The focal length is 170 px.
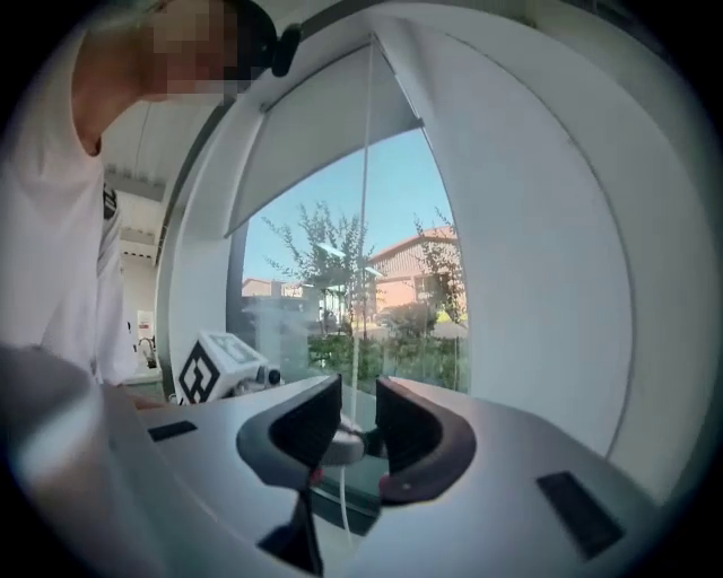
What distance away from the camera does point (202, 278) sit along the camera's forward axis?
0.505 meters

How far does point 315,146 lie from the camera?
38.7cm

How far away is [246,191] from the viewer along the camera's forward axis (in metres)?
0.554

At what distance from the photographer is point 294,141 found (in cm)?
44.6

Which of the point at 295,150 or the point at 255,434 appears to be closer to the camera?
the point at 255,434

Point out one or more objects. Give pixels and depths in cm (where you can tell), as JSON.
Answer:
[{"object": "pale roller blind", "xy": [323, 134], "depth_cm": 38.0}, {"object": "chain", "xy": [367, 147]}]

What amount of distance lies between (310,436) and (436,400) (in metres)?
0.064

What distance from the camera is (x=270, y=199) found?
452mm

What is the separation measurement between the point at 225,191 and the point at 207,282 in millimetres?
421

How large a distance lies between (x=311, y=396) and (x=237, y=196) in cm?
86.7

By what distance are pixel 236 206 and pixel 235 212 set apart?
36 mm

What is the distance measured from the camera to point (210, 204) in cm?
52.5

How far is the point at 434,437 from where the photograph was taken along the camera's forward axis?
0.049 metres

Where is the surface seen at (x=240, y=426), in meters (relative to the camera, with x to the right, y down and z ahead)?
(-0.045, 0.050, 0.045)

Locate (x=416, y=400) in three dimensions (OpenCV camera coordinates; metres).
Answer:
(0.025, 0.049, 0.067)

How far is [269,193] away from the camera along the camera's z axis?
1.509 ft
